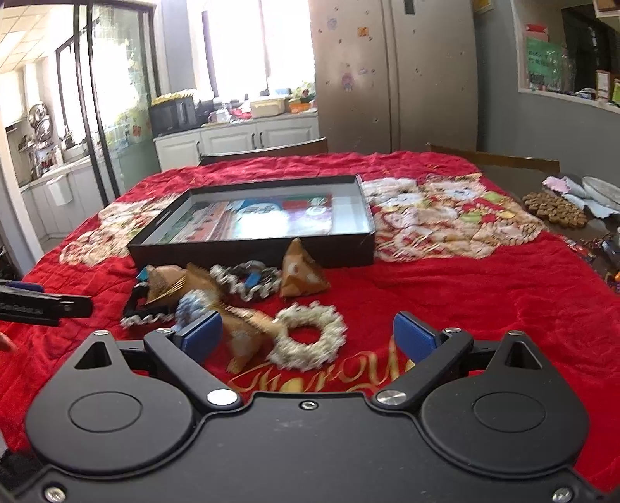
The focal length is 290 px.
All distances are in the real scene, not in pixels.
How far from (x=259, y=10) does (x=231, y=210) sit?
230.6 centimetres

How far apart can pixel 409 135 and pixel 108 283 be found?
4.970ft

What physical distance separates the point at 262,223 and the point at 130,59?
2.418m

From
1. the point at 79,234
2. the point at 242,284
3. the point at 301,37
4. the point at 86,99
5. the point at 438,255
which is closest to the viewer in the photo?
the point at 242,284

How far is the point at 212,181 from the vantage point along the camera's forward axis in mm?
664

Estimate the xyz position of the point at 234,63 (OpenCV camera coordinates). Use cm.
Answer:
(-63.3, -154.2, 207.4)

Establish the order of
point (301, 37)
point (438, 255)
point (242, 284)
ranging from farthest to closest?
point (301, 37)
point (438, 255)
point (242, 284)

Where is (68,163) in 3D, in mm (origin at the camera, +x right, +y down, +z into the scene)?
(-2920, -976, 2518)

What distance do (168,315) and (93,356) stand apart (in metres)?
0.204

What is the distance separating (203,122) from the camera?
6.579ft

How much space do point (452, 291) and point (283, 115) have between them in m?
1.858

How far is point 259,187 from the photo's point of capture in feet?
1.667

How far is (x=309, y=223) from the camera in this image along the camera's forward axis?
413 millimetres

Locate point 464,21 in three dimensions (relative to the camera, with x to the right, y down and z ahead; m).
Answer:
(0.844, -1.199, 1.035)

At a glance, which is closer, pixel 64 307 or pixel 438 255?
pixel 64 307

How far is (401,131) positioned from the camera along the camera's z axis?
1.424 meters

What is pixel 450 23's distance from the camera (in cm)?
106.1

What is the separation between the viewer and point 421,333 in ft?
0.325

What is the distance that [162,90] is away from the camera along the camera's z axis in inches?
82.32

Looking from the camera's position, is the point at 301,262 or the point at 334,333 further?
the point at 301,262

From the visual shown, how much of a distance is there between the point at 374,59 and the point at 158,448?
161.5 centimetres

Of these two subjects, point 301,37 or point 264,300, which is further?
point 301,37

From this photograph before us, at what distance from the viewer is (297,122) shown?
1.832m
